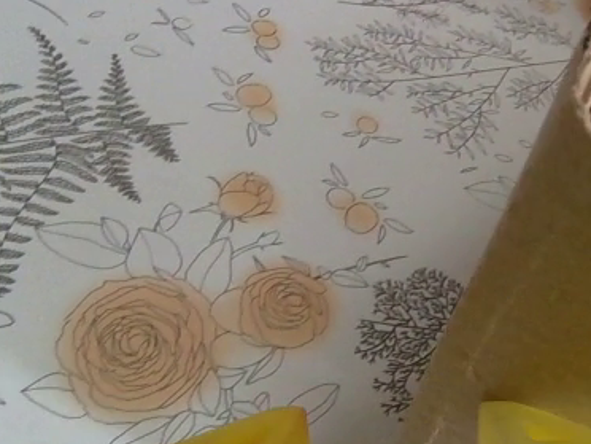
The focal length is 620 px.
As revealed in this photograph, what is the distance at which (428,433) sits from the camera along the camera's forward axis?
0.10m

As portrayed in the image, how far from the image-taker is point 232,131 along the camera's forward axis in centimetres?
21.8

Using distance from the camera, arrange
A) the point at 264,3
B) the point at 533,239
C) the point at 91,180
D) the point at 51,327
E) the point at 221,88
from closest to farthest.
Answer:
1. the point at 533,239
2. the point at 51,327
3. the point at 91,180
4. the point at 221,88
5. the point at 264,3

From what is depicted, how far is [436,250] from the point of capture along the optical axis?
209mm

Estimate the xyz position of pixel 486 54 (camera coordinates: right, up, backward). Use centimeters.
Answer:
(8.7, 7.6, -27.1)

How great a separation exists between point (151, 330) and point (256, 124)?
0.270ft

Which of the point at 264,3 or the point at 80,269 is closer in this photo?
the point at 80,269

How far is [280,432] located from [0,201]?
13.7cm

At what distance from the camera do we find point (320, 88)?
238 millimetres

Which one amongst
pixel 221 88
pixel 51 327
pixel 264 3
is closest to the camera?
pixel 51 327

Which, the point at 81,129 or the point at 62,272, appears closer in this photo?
the point at 62,272

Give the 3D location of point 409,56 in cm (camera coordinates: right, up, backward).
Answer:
(4.8, 7.1, -25.9)

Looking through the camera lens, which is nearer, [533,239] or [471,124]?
[533,239]

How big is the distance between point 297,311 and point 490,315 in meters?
0.11

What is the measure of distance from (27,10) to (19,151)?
62 millimetres

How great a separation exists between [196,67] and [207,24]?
0.078ft

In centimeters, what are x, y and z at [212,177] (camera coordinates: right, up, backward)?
(-2.6, 1.5, -20.6)

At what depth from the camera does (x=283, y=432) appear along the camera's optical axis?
0.268ft

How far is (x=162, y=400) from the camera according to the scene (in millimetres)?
167

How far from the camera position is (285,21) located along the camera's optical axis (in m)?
0.25

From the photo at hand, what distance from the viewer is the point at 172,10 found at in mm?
243

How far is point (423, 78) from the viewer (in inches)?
9.98

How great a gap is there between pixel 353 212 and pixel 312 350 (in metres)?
0.05
